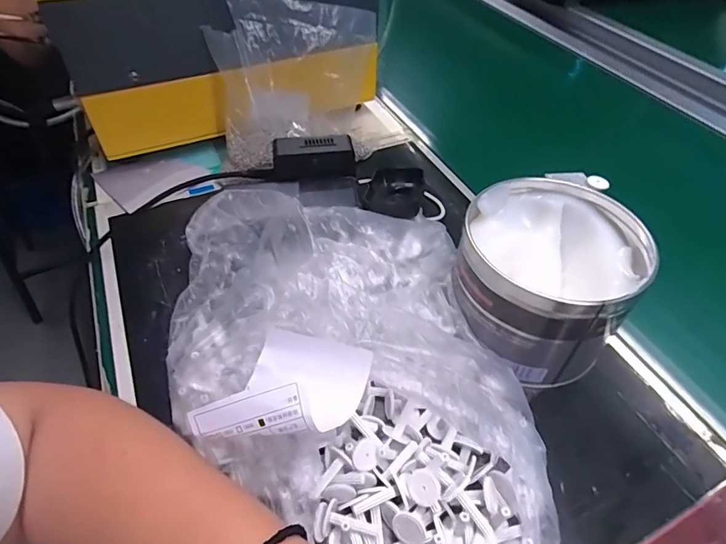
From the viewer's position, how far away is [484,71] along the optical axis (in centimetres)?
162.8

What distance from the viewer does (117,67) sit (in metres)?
0.739

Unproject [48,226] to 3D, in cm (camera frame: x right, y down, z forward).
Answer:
(-85.3, -12.3, 125.5)

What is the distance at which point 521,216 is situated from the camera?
1.232ft

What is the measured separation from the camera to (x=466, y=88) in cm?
168.6

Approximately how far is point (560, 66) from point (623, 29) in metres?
0.624

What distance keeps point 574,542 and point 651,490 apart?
0.221 feet

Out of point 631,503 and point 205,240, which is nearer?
point 631,503

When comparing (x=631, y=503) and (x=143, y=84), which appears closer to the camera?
(x=631, y=503)

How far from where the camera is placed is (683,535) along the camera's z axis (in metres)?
0.285

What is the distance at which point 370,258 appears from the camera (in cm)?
36.9

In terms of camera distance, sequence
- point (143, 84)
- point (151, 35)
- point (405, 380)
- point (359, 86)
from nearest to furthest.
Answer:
point (405, 380) < point (143, 84) < point (359, 86) < point (151, 35)

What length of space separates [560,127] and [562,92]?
15.5cm

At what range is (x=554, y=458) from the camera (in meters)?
0.315

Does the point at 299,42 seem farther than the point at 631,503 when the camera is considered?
Yes

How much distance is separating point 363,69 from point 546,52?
1284mm

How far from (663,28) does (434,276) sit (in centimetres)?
140.8

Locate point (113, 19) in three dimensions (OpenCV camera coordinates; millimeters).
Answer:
(-318, -322, 590)

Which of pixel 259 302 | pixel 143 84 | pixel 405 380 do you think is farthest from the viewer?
pixel 143 84

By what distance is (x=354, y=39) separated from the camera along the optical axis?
508 mm

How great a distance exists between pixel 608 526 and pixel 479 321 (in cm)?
14.8

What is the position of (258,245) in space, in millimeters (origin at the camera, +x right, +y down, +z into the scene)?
(-89, -22, 391)

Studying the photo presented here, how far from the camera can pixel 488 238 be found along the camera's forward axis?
356mm
